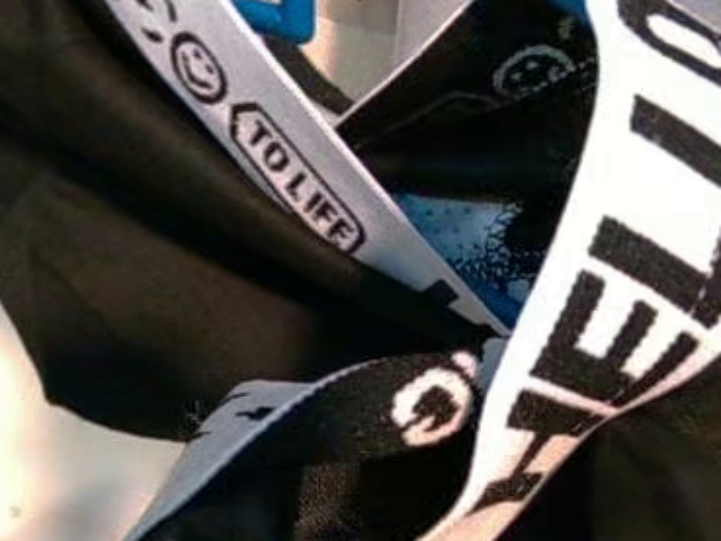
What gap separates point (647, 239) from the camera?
0.080 m

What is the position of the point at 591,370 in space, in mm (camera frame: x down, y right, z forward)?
(10, 24, 81)

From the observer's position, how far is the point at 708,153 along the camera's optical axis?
85 mm

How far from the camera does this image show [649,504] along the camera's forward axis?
0.081 meters

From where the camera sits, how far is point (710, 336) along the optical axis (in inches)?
3.38

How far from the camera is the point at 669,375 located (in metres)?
0.086

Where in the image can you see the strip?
[292,165]

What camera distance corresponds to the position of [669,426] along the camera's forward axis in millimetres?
77

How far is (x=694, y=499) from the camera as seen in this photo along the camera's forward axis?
0.258ft

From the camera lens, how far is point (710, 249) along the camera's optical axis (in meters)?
0.084
